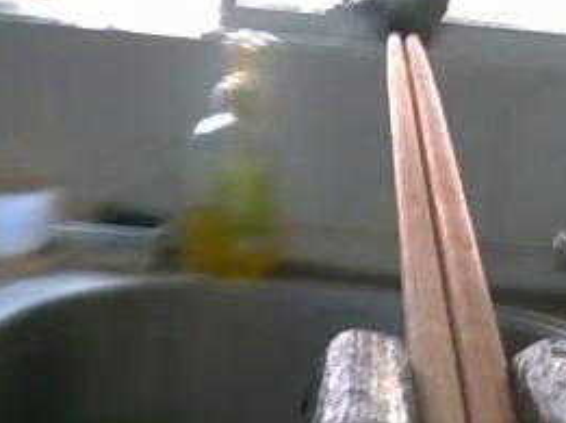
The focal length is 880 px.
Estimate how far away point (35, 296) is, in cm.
62.1
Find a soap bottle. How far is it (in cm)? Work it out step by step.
Location: (230, 239)
Endpoints: (229, 33), (229, 276)
Apparent size = 276 − 33 = 243 px
True size ≈ 20.8 cm
Depth = focal length × true size ÷ apparent size = 880 × 20.8 ÷ 243 = 75.3 cm
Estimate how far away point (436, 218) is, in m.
0.134
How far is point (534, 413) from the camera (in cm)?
8.6
